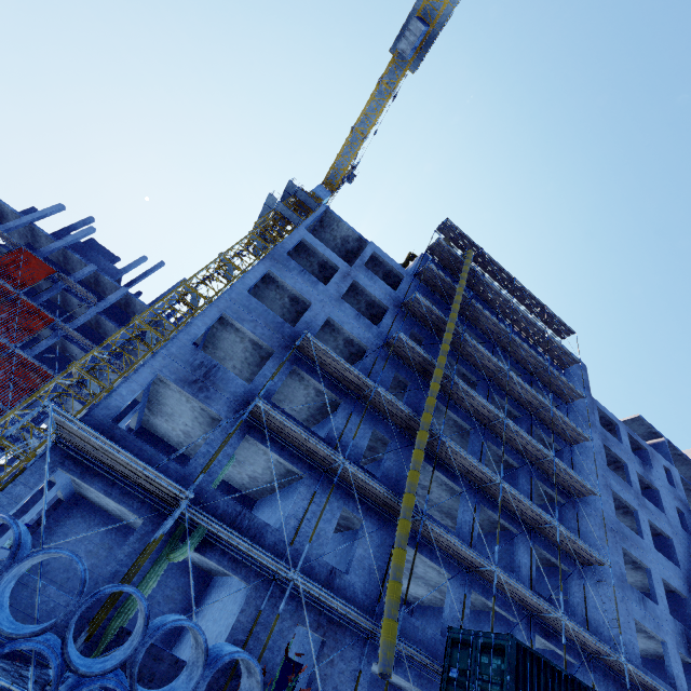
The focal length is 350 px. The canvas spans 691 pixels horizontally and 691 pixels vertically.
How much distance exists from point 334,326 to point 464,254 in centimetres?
1332

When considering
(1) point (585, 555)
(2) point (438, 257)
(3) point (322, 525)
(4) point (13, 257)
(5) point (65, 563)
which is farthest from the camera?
(4) point (13, 257)

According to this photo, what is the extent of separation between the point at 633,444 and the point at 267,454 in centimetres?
3528

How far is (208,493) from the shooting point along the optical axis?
11.8m

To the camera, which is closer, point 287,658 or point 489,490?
point 287,658

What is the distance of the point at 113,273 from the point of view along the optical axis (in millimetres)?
43125

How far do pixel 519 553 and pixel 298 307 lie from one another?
1748 cm

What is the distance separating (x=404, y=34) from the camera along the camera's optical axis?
32.5 metres

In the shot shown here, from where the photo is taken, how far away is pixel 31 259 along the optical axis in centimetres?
3338

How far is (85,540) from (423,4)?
4768 centimetres

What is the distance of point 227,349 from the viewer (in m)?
18.2

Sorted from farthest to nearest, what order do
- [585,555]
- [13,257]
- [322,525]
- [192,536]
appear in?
[13,257], [585,555], [322,525], [192,536]

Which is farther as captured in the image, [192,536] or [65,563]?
[65,563]

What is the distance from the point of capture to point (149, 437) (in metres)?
18.8

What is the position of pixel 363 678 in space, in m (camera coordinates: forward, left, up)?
(11.48, -0.59, -11.06)

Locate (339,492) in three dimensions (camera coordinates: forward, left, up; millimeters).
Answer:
(14227, 245, -6069)

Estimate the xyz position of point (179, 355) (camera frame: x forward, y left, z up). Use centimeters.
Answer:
(1359, 652, -40)

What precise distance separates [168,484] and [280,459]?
5.24m

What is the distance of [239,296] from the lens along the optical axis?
53.9 feet

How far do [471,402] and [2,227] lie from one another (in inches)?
1872

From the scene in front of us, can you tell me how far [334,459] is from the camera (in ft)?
44.1

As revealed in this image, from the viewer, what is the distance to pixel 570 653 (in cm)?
1623

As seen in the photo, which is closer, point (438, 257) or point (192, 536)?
point (192, 536)
